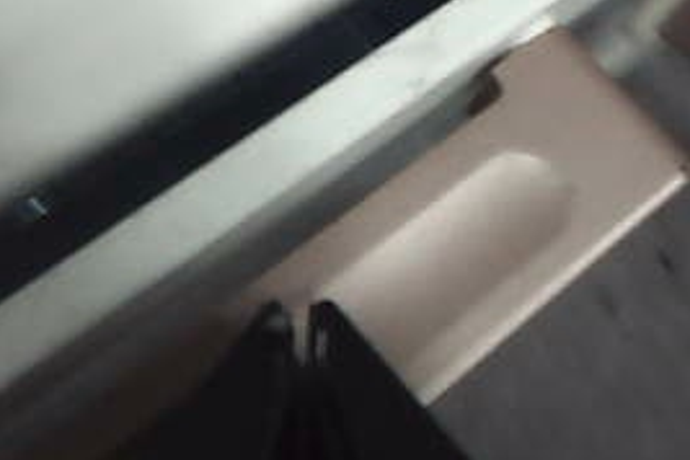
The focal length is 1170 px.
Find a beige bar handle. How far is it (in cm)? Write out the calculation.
Pixel: (502, 213)
Edge pixels: (404, 168), (534, 312)
Apparent size = √((534 − 404)² + (312 − 168)²) = 194 px
Actual size ≈ 2.1 cm
Depth = focal length × actual size ÷ apparent size = 1170 × 2.1 ÷ 194 = 12.7 cm
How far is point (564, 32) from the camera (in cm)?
14.9
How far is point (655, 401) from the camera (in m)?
0.33
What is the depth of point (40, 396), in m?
0.12
